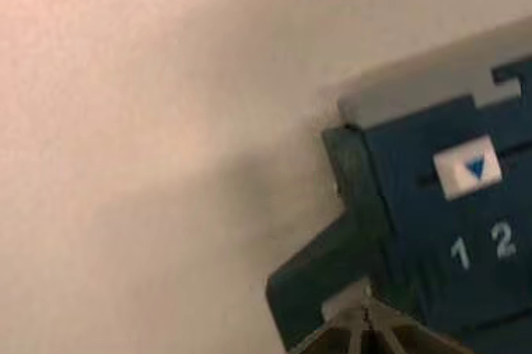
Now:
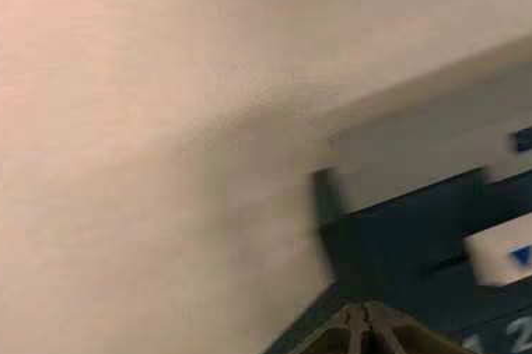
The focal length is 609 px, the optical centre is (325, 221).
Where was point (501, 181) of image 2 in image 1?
[485, 106]
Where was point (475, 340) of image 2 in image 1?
[460, 244]
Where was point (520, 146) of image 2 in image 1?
[496, 78]
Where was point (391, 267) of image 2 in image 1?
[393, 175]
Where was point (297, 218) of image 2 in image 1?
[308, 176]
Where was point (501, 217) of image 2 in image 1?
[484, 136]
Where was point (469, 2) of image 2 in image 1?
out of view
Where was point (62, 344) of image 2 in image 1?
[92, 286]
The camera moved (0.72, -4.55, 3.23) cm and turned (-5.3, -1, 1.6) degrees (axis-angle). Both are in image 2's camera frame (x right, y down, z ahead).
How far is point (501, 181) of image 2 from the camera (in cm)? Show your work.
Match in image 1: (485, 106)
Lens distortion: small
With the camera's turn undone = (485, 106) rotated by (5.3, 1, -1.6) degrees = (496, 41)
Disparity in y = 41 - 181 = -140 px
Pixels from centre = 41 - 221 = -180 px
Depth = (focal length * move down - pixels from centre * move ahead) / disparity = (609 * (-4.55) - (-180) * 3.23) / (-140) = (-2770.95 - (-581.4)) / (-140) = -2189.55 / (-140) = 15.6 cm
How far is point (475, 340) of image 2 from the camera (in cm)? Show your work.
Match in image 1: (460, 244)
Lens distortion: small
With the camera's turn undone = (460, 244) rotated by (5.3, 1, -1.6) degrees = (471, 184)
Disparity in y = 184 - 340 = -156 px
Pixels from centre = 184 - 221 = -37 px
Depth = (focal length * move down - pixels from centre * move ahead) / disparity = (609 * (-4.55) - (-37) * 3.23) / (-156) = (-2770.95 - (-119.51)) / (-156) = -2651.44 / (-156) = 17.0 cm
